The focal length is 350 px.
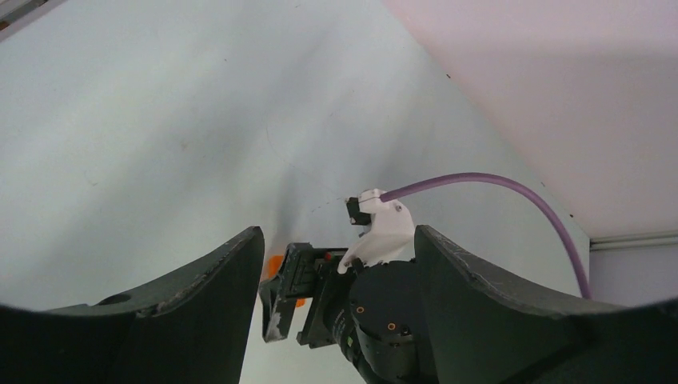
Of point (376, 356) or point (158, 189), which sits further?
point (158, 189)

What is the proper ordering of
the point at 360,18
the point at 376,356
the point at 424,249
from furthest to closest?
1. the point at 360,18
2. the point at 376,356
3. the point at 424,249

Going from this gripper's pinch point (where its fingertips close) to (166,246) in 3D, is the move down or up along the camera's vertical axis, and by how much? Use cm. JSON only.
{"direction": "down", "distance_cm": 3.6}

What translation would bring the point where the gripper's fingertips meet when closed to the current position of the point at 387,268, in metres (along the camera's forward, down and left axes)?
(0.082, 0.032, -0.033)

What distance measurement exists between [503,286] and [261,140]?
387mm

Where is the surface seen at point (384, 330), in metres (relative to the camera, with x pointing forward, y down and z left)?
(0.194, 0.078, -0.025)

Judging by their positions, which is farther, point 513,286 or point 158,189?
point 158,189

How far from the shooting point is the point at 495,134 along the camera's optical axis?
0.772 meters

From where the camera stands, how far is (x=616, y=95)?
0.634 m

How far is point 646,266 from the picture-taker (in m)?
0.866

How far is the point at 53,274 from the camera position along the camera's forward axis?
0.290m

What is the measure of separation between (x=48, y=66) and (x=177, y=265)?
0.224 meters

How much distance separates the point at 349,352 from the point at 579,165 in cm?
77.4

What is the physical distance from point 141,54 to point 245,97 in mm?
118

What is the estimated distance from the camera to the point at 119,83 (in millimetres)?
352

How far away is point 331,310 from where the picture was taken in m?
0.293

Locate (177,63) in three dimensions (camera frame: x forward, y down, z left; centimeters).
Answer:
(39.2, -14.8, 18.8)

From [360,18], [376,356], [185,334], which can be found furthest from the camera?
[360,18]

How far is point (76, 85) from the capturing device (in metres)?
0.330

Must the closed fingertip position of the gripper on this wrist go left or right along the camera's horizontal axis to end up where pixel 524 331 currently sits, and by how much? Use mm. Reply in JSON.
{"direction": "right", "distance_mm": 34}

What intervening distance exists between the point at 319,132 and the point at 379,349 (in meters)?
0.342

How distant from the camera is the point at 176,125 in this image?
0.376m

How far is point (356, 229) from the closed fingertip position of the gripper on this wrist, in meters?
0.339

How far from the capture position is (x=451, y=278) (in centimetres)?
9.9

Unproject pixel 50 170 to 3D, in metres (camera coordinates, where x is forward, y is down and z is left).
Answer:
(0.305, -0.019, 0.260)

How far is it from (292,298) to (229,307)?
202 mm

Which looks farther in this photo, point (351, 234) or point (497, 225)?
point (497, 225)
